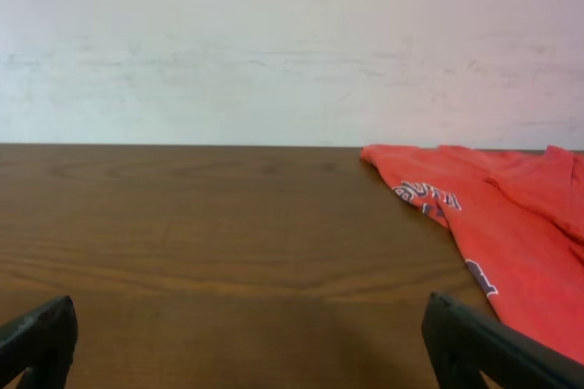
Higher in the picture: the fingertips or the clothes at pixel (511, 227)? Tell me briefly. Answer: The clothes at pixel (511, 227) is higher in the picture.
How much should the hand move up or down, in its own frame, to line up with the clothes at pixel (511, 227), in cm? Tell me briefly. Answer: Move the gripper 12.6 cm down.
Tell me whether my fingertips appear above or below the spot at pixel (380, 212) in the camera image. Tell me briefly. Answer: The fingertips appear below the spot at pixel (380, 212) in the camera image.
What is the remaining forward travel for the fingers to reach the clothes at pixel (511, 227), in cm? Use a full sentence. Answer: The clothes at pixel (511, 227) lie ahead of the gripper tips, along the gripper axis, by 27.1 cm.
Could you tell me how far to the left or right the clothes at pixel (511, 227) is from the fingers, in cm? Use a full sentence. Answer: The horizontal offset in the image from the tool tip to the clothes at pixel (511, 227) is 29.5 cm to the right.
